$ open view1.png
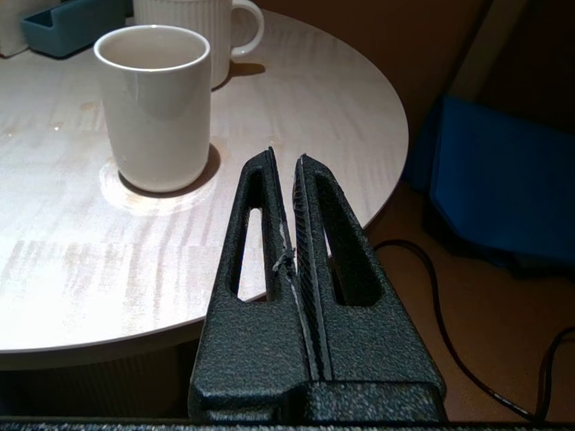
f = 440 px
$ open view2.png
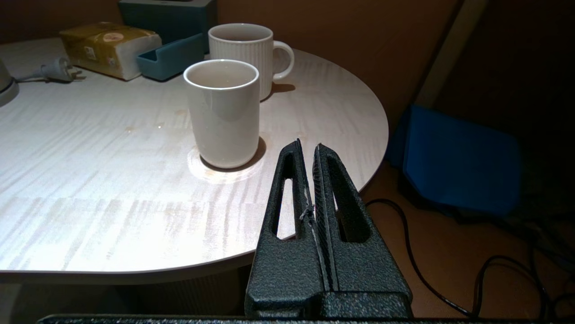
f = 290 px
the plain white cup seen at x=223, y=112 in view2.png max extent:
4.5in
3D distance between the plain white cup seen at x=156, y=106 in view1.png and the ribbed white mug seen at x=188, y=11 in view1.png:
6.2in
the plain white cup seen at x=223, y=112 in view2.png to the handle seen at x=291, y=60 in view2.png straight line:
8.9in
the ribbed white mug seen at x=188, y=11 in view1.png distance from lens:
15.2in
